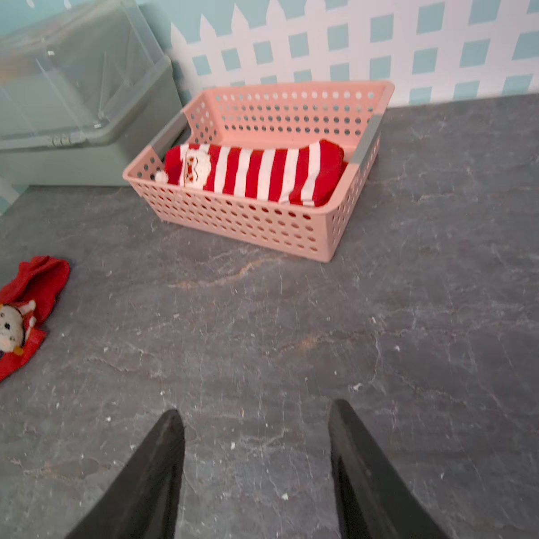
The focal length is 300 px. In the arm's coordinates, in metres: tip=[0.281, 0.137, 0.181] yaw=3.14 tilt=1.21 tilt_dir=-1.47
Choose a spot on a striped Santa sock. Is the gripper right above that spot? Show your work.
Striped Santa sock: at (261, 173)
Where the gripper would land: (316, 500)
Gap right in the picture ≈ -0.020 m
Gap up in the picture ≈ 0.305 m
Picture right, in the arm's axes = (cos(yaw), sin(yaw)) = (cos(3.14), sin(3.14)) = (-1.000, 0.002)
Picture up, in the arm's axes = (-sin(yaw), cos(yaw)) = (-0.002, -1.000)
Move = gap right × picture right + gap up × picture up = -0.020 × (-1.000, 0.002) + 0.305 × (-0.002, -1.000) = (0.019, -0.305) m
Target = tip + move = (0.281, 0.137) + (0.019, -0.305) = (0.300, -0.168) m
Distance to move = √(0.019² + (-0.305)²) = 0.306 m
Lined up (within 0.02 m)? 0.306 ≥ 0.02, so no
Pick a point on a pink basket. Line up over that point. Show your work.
Pink basket: at (246, 224)
Where the gripper would land: (316, 500)
Gap right in the picture ≈ -0.041 m
Gap up in the picture ≈ 0.235 m
Picture right, in the arm's axes = (cos(yaw), sin(yaw)) = (cos(3.14), sin(3.14)) = (-1.000, 0.002)
Picture up, in the arm's axes = (-sin(yaw), cos(yaw)) = (-0.002, -1.000)
Move = gap right × picture right + gap up × picture up = -0.041 × (-1.000, 0.002) + 0.235 × (-0.002, -1.000) = (0.041, -0.235) m
Target = tip + move = (0.281, 0.137) + (0.041, -0.235) = (0.322, -0.098) m
Distance to move = √(0.041² + (-0.235)²) = 0.239 m
Lined up to begin with (within 0.02 m)? 0.239 ≥ 0.02, so no
